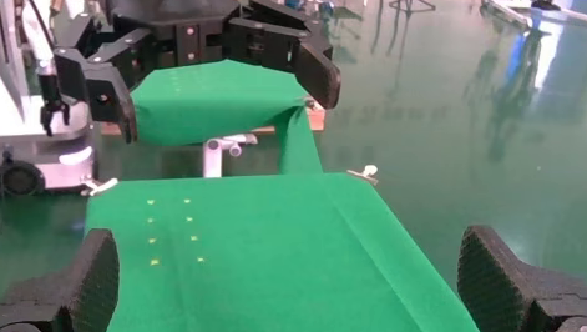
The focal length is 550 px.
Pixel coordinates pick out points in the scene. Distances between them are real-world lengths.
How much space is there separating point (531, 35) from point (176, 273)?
392.3cm

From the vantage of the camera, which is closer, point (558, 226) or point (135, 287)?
point (135, 287)

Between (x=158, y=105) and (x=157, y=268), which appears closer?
(x=157, y=268)

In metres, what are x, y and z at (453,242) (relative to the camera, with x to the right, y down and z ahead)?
(0.538, 0.263, 1.871)

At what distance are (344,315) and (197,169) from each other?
4.752ft

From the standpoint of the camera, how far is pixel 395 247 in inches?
36.15

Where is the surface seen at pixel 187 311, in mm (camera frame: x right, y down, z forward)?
(-150, 205, 747)

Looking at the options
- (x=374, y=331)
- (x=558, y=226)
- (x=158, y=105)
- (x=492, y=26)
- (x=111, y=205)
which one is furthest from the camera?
(x=492, y=26)

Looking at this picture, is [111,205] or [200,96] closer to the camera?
[111,205]

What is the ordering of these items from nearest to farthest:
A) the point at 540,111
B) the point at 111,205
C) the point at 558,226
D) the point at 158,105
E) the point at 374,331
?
the point at 374,331 < the point at 111,205 < the point at 158,105 < the point at 558,226 < the point at 540,111

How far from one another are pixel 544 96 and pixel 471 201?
1.272 meters

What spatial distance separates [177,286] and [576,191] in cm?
191.1

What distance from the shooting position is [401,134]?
8.515 feet

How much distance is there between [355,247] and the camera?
0.908 m

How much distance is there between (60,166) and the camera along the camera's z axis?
1866 mm

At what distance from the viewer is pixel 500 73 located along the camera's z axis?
11.038 feet

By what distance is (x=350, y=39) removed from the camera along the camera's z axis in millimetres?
3901

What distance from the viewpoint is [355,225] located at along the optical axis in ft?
3.190

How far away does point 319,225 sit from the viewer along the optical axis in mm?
962

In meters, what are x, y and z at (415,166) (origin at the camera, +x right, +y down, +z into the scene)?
(0.508, 0.007, 2.331)

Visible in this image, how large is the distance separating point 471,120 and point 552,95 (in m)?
0.656

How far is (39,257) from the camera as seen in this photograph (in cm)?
157.7

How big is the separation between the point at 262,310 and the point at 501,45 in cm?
357.6
